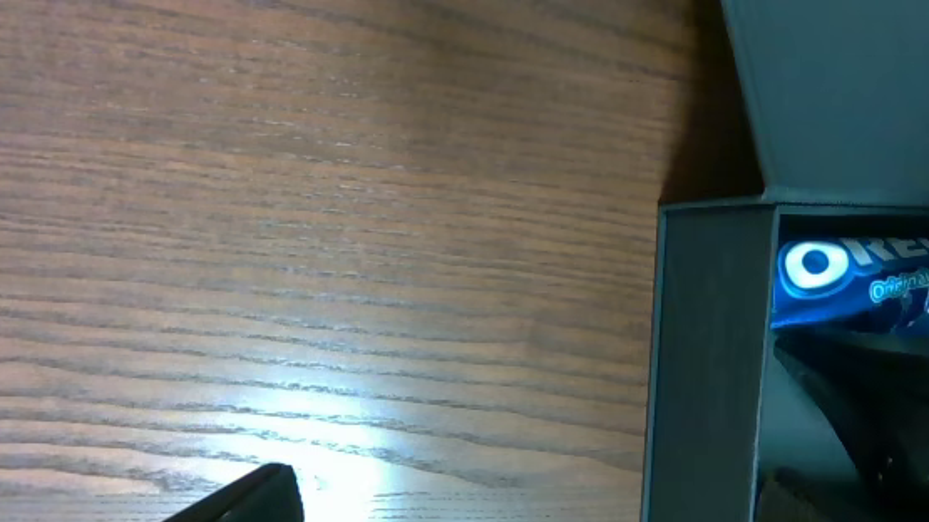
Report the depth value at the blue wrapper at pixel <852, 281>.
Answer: about 225 mm
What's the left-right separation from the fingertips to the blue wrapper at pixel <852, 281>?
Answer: right by 137 mm
